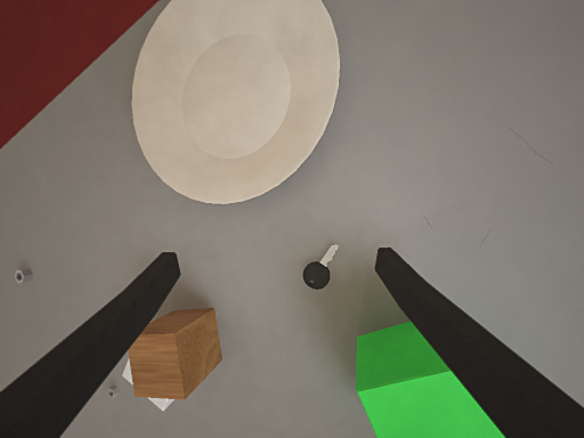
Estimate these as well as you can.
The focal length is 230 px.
<question>Between the block at pixel (175, 354) and the box at pixel (414, 389), which is at greater depth?</question>
<answer>The block.</answer>
<question>Find the distance between the spot at (70, 275) and the camera. Report lengths in millimetres.</question>
<answer>About 273mm.</answer>
<question>400mm: is the plate at pixel (234, 94) farther than that from the camera? Answer yes or no.</question>
<answer>No.</answer>
<question>What distance separates the nut at pixel (113, 391) from the camera (millimetres)?</question>
<answer>About 250mm.</answer>
<question>Determine whether the spot at (254, 64) or the spot at (583, 289) is closer to the camera.</question>
<answer>The spot at (583, 289).</answer>
<question>What's the depth of the key at pixel (319, 270) in this frame (millimetres)?</question>
<answer>About 185mm.</answer>
<question>Tell me the distance between the block at pixel (175, 354) and the key at pixel (319, 270). Report lengths in millimetres.</question>
<answer>About 125mm.</answer>
<question>Give me the depth of the spot at (529, 266). Report lengths in millimetres.</question>
<answer>About 150mm.</answer>
